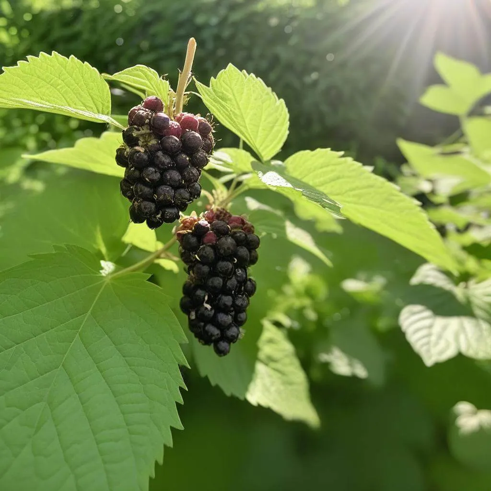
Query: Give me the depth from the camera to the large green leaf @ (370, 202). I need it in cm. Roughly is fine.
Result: 18 cm
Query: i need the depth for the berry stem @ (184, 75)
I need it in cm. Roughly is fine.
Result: 15 cm
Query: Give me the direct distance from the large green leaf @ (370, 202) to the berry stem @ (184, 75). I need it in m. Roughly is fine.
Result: 0.06 m
